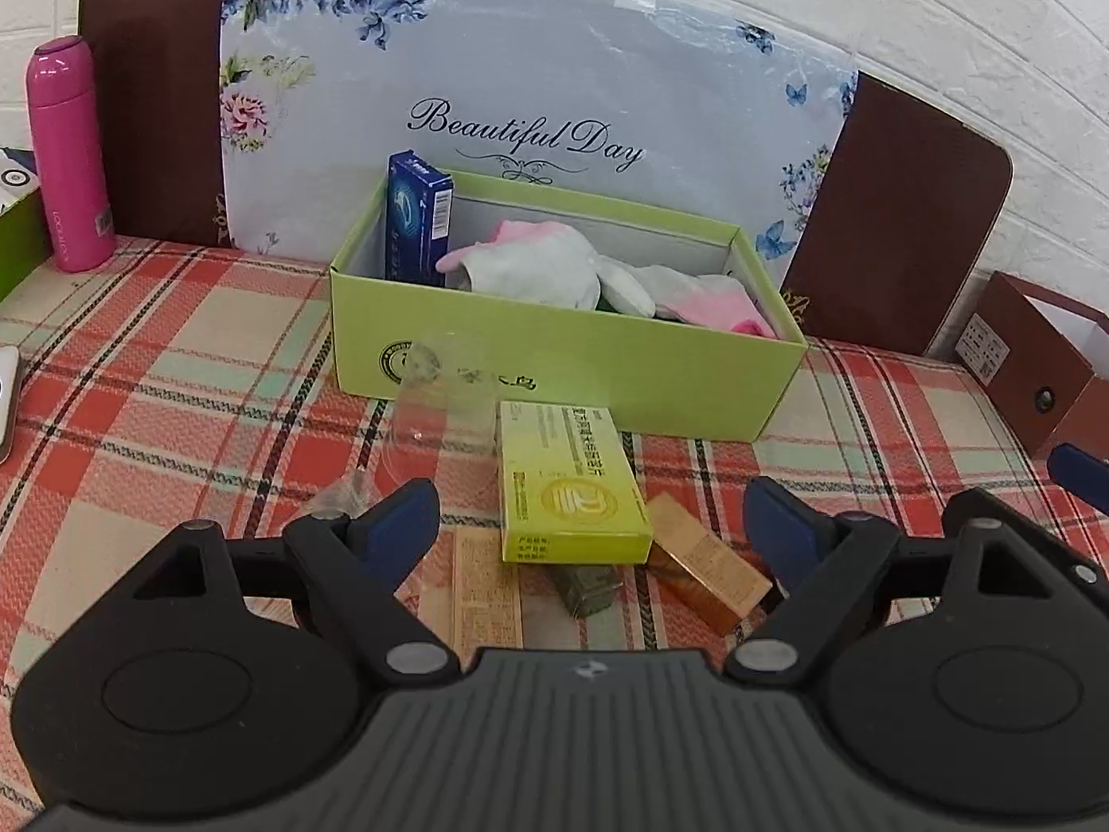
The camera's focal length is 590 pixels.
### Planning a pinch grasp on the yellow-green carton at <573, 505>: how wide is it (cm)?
The yellow-green carton at <573, 505>: about 6.7 cm.

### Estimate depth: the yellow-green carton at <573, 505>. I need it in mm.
266 mm or so.

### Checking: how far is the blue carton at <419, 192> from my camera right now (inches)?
I'd say 14.2 in.

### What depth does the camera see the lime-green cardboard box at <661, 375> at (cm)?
I'd estimate 34.8 cm.

